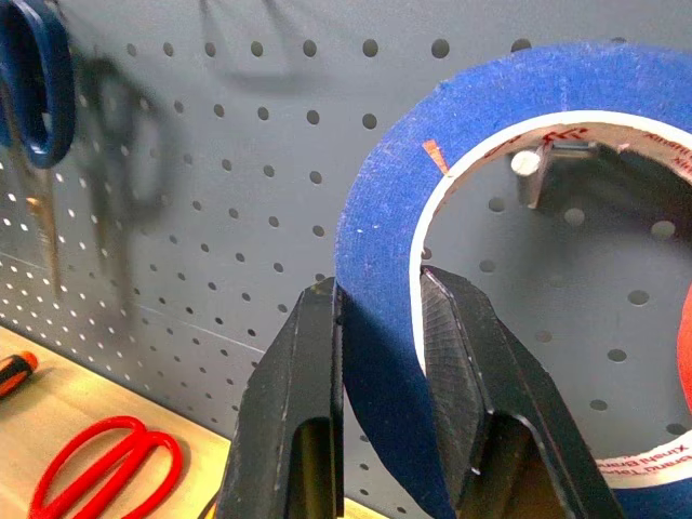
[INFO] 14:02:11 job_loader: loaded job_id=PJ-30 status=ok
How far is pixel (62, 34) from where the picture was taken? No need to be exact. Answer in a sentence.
Pixel (62, 34) is at a depth of 0.19 m.
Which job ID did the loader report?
Job ID PJ-30
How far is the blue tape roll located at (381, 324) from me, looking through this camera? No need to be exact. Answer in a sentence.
From the viewpoint of this photo, the blue tape roll located at (381, 324) is 0.09 m away.
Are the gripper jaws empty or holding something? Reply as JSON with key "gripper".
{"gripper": "holding"}
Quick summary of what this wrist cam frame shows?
A dark two-jaw gripper holds a roll of blue tape in front of a grey pegboard, with scissors and a wooden surface off to the left.
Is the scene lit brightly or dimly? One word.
Brightly
